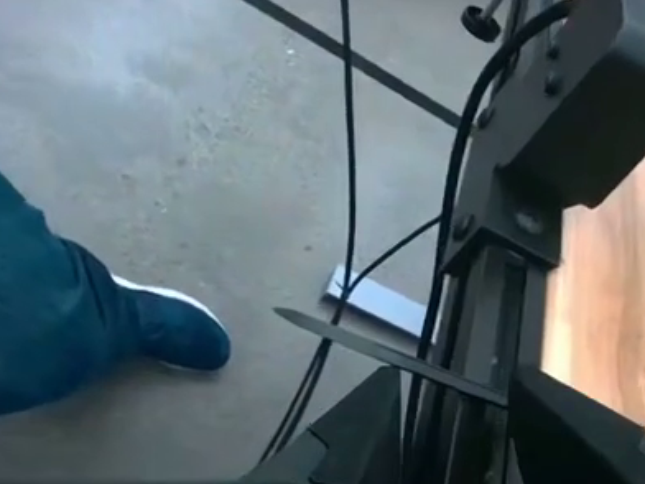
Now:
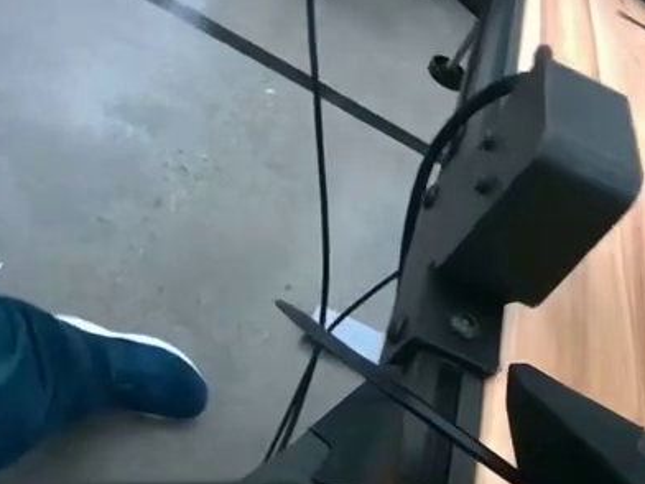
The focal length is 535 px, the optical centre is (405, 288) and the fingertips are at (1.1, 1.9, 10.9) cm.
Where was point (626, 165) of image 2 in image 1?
out of view
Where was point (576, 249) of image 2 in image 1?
[641, 144]
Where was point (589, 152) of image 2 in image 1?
out of view
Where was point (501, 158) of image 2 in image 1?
[565, 64]
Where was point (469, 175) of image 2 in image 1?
[533, 84]
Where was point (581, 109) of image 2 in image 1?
out of view
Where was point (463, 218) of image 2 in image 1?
[529, 118]
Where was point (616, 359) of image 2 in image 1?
out of view
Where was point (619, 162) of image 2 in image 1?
out of view
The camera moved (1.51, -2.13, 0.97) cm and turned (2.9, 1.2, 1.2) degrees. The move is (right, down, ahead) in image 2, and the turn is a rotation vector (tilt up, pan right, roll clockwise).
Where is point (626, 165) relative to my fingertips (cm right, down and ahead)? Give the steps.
Same point in image 1: out of view, so can't triangulate
Depth by eye ≈ 11.5 cm
Right of the camera = (x - centre x) * depth / focal length = (626 - 405) * 11.5 / 535 = 4.8 cm
Down from the camera = (y - centre y) * depth / focal length = (165 - 288) * 11.5 / 535 = -2.6 cm
Offset = (right, down, depth) - fingertips = (4.8, -2.6, 11.5) - (1.1, 1.9, 10.9) = (3.7, -4.5, 0.6) cm
Between the fingers? no
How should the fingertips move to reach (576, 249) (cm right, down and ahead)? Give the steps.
Same point in image 1: (641, 144)
Lens distortion: small
With the camera's turn undone = (641, 144) rotated by (-2.9, -1.2, -1.2) degrees = (622, 169)
Parallax in y = 169 - 249 = -80 px
Pixels from centre = 169 - 288 = -119 px
Depth = (focal length * move down - pixels from centre * move ahead) / parallax = (535 * (-2.13) - (-119) * 0.97) / (-80) = (-1139.55 - (-115.43)) / (-80) = -1024.12 / (-80) = 12.8 cm
Right of the camera = (x - centre x) * depth / focal length = (576 - 405) * 12.8 / 535 = 4.1 cm
Down from the camera = (y - centre y) * depth / focal length = (249 - 288) * 12.8 / 535 = -0.9 cm
Offset = (right, down, depth) - fingertips = (4.1, -0.9, 12.8) - (1.1, 1.9, 10.9) = (3.0, -2.8, 1.9) cm
Between the fingers? no
